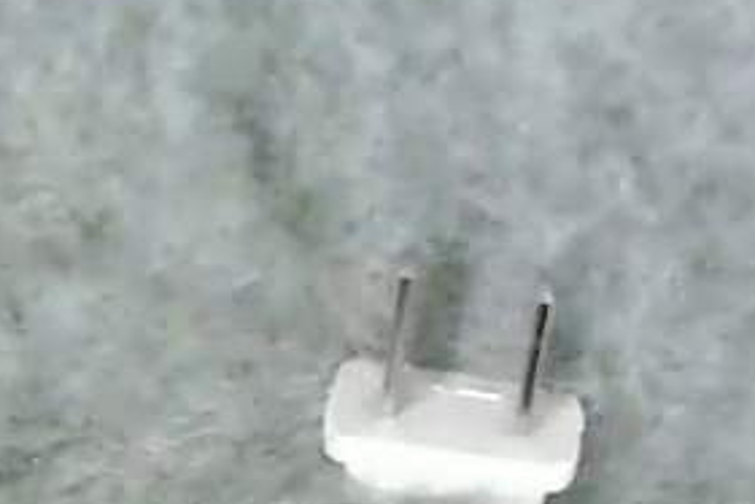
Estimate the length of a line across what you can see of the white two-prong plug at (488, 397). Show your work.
Real size ≈ 2.5 cm
Endpoints: (349, 361), (584, 423)
Size in the image = sqrt((584 - 349)^2 + (423 - 361)^2) = 243 px
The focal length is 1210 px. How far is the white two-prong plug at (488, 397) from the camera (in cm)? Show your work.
Distance = focal length * real size / size in the image = 1210 * 2.5 / 243 = 12.4 cm
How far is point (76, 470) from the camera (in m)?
0.131
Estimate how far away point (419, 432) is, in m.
0.122
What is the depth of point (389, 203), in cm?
11.7
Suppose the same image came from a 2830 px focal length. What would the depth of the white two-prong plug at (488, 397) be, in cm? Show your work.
Distance = focal length * real size / size in the image = 2830 * 2.5 / 243 = 29.1 cm
